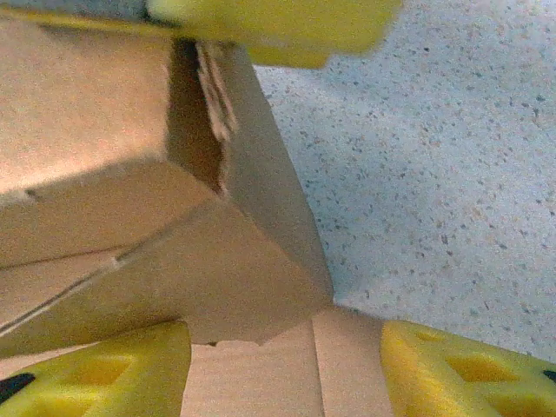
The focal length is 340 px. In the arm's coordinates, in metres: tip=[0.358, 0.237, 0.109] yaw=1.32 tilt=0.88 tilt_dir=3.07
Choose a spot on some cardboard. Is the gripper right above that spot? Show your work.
Cardboard: pixel (317, 369)
Spot straight below the gripper: (322, 346)
Gap right in the image ≈ -0.003 m
Gap up in the image ≈ -0.011 m
Image right, in the arm's axes = (cos(yaw), sin(yaw)) = (cos(1.32), sin(1.32)) = (0.248, 0.969)
Image up, in the arm's axes = (-sin(yaw), cos(yaw)) = (-0.969, 0.248)
Move = gap right * image right + gap up * image up = -0.003 * (0.248, 0.969) + (-0.011) * (-0.969, 0.248) = (0.010, -0.006) m
Target = tip + move = (0.358, 0.237) + (0.010, -0.006) = (0.368, 0.231) m
Distance to move = sqrt(0.010^2 + (-0.006)^2) = 0.012 m
Lined up (within 0.02 m)? 0.012 < 0.02, so yes
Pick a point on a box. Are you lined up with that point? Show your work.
Box: pixel (109, 125)
Spot straight below the gripper: (322, 346)
Gap right in the image ≈ -0.012 m
Gap up in the image ≈ 0.026 m
Image right, in the arm's axes = (cos(yaw), sin(yaw)) = (cos(1.32), sin(1.32)) = (0.248, 0.969)
Image up, in the arm's axes = (-sin(yaw), cos(yaw)) = (-0.969, 0.248)
Move = gap right * image right + gap up * image up = -0.012 * (0.248, 0.969) + 0.026 * (-0.969, 0.248) = (-0.028, -0.005) m
Target = tip + move = (0.358, 0.237) + (-0.028, -0.005) = (0.330, 0.232) m
Distance to move = sqrt((-0.028)^2 + (-0.005)^2) = 0.028 m
Lined up (within 0.02 m)? 0.028 >= 0.02, so no
